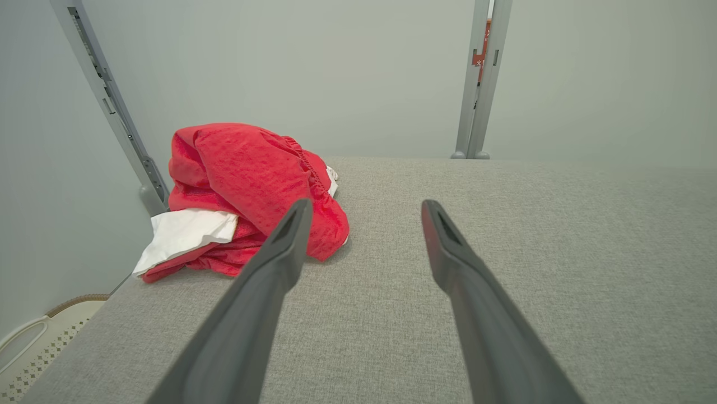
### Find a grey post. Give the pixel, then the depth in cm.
(478,119), 72 cm

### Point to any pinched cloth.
not in this picture

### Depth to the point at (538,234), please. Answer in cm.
28

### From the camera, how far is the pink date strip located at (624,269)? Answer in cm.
not in view

